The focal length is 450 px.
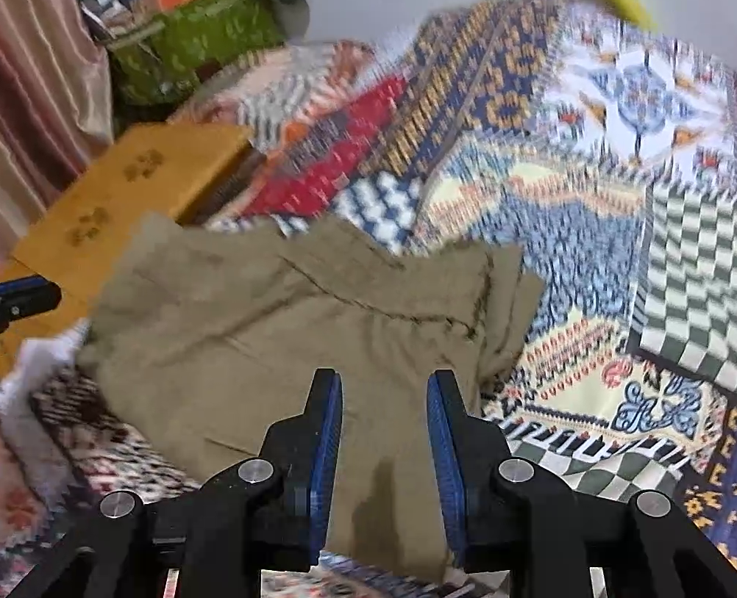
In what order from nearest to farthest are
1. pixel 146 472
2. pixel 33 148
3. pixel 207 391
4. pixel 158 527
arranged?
pixel 158 527, pixel 207 391, pixel 146 472, pixel 33 148

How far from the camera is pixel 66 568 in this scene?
0.051m

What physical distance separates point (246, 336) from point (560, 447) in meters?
0.189

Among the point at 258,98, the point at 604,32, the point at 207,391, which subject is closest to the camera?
the point at 207,391

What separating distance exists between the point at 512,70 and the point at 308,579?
0.452m

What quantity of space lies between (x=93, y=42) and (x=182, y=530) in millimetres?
1754

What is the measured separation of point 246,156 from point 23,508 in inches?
21.95

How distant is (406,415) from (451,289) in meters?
0.074

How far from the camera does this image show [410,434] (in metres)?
0.196

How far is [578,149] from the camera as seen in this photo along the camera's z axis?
1.136ft

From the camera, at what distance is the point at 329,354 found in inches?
9.46

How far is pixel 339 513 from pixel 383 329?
100 millimetres

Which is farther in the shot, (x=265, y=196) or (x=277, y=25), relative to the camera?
(x=277, y=25)

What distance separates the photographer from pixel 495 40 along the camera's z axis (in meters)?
0.421

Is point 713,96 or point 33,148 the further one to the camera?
point 33,148

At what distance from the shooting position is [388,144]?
40.8cm

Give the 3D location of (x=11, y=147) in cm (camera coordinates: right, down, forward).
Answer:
(-118.6, -48.0, 109.3)

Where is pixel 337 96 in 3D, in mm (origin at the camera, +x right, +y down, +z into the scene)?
(-57, -356, 746)

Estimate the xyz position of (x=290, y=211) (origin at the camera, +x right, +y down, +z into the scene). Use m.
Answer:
(-0.073, -0.080, 0.412)

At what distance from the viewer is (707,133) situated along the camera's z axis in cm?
31.6

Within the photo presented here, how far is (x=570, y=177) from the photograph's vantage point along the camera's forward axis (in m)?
0.339

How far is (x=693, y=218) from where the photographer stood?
0.287m
